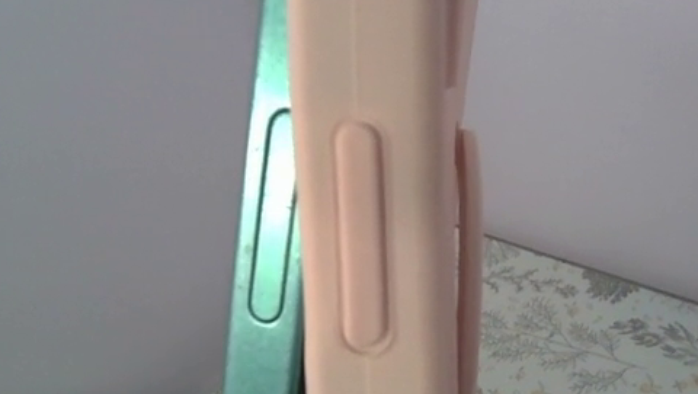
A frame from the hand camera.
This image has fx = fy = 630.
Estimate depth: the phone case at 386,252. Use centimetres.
4.8 cm
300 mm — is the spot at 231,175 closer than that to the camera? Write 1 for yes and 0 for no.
0
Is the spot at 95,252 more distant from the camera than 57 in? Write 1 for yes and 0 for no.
0
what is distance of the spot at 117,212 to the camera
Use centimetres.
63.5 cm
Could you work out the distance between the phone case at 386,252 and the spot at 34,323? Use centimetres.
64.3 cm
